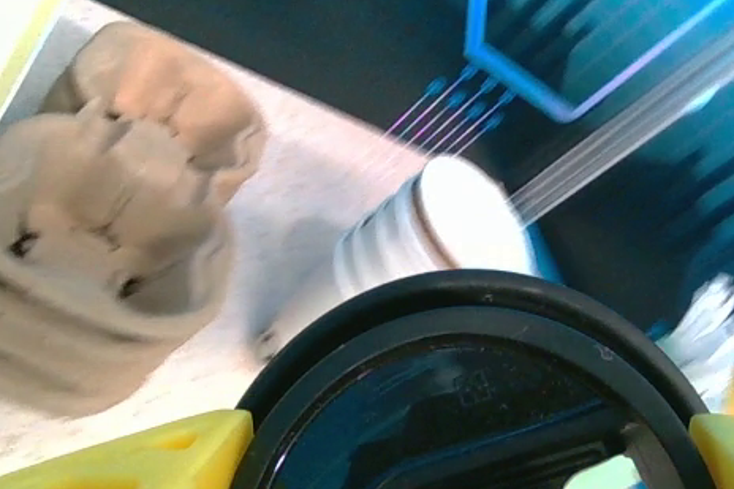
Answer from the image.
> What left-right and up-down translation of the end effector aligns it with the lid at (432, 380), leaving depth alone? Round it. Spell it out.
left: one centimetre, then up: one centimetre
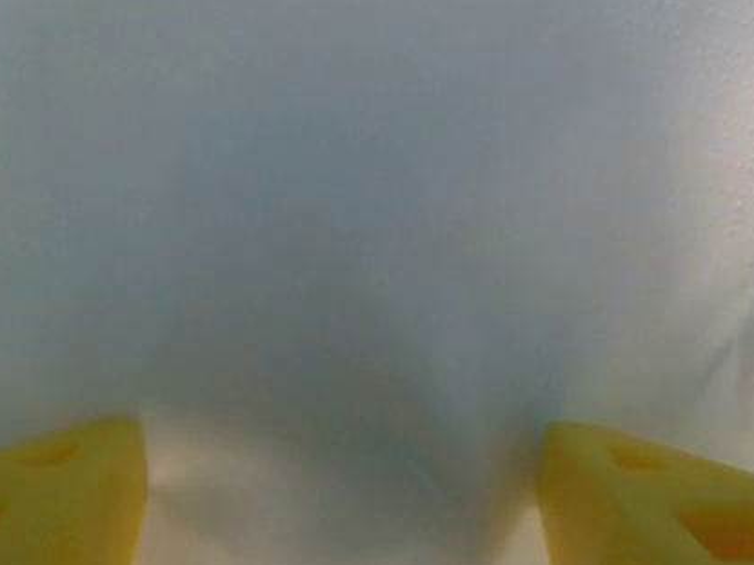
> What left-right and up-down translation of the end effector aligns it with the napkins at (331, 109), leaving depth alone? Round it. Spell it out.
left: zero centimetres, then up: four centimetres
